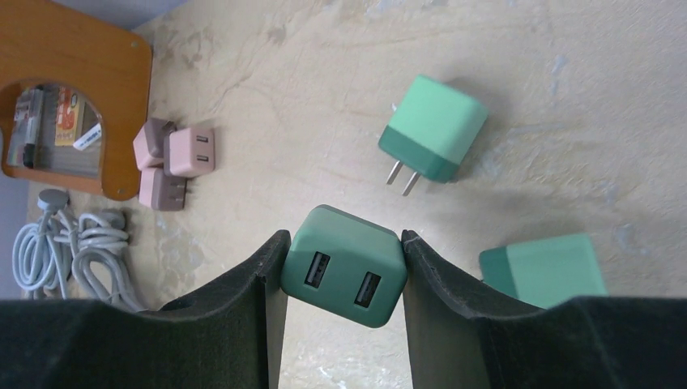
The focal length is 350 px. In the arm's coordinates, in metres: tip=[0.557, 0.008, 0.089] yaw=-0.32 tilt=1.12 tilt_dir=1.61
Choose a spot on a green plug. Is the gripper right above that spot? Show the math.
Green plug: at (344, 273)
Spot straight below the gripper: (419, 236)
Error right in the image ~ 0.021 m (measured parallel to the ground, though from here the point appears left of the landing spot)
Error up in the image ~ -0.012 m
Image right, in the arm's axes = (cos(yaw), sin(yaw)) = (cos(-0.32), sin(-0.32)) = (0.949, -0.315)
Image up, in the arm's axes = (-sin(yaw), cos(yaw)) = (0.315, 0.949)
Move = error right * image right + error up * image up = 0.021 * (0.949, -0.315) + (-0.012) * (0.315, 0.949) = (0.016, -0.018) m
New position = tip + move = (0.557, 0.008) + (0.016, -0.018) = (0.573, -0.010) m
Distance to move = sqrt(0.016**2 + (-0.018)**2) = 0.024 m
Lined up (within 0.02 m)? 0.024 >= 0.02, so no
